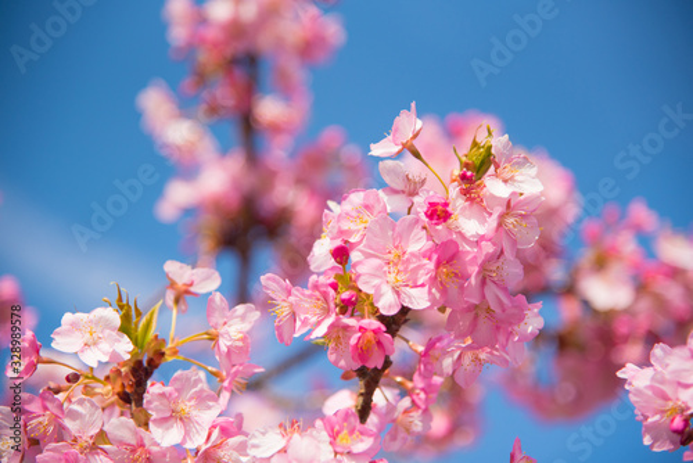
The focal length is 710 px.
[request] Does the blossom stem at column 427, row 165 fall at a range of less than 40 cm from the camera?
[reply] Yep
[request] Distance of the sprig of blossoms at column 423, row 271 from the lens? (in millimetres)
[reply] Roughly 243 mm from the viewpoint.
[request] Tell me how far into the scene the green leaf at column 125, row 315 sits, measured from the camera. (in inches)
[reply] 11 in.
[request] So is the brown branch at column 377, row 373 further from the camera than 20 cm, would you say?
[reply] Yep
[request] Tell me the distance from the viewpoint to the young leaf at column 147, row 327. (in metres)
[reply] Maybe 0.28 m.
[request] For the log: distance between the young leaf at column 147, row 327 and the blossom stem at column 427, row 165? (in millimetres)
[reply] I get 126 mm.
